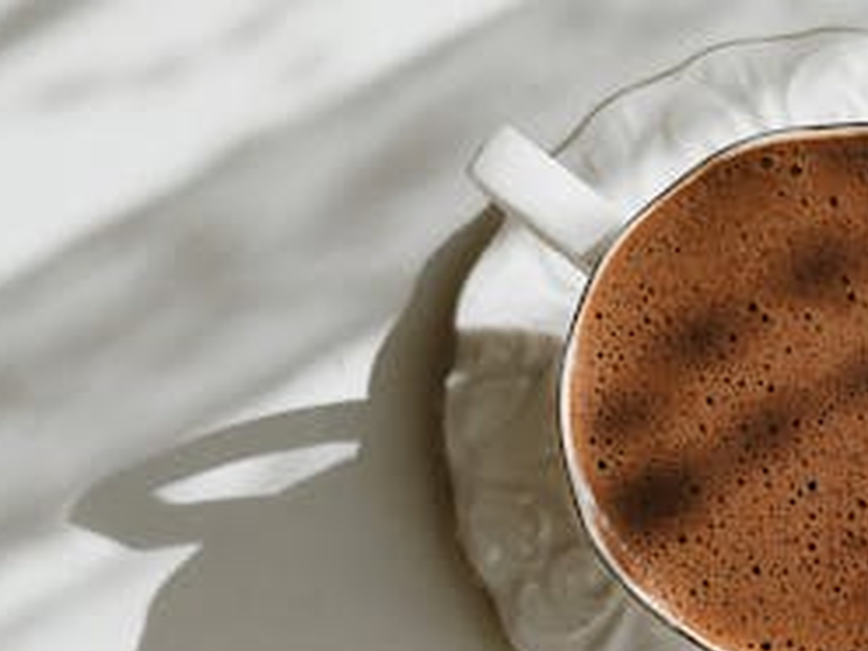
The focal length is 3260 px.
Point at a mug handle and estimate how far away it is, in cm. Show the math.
Location: (544, 197)
Edges: (484, 145), (603, 246)
Size in pixels = √((603 − 484)² + (246 − 145)²) = 156 px
Physical size ≈ 2.6 cm
Depth = focal length × physical size / size in pixels = 3260 × 2.6 / 156 = 54.3 cm
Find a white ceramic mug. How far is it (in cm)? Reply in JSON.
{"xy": [596, 236], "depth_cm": 55.1}
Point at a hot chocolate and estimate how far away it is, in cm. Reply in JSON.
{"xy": [838, 400], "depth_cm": 56.8}
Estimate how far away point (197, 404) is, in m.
0.622
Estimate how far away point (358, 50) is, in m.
0.624
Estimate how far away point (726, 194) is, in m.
0.561
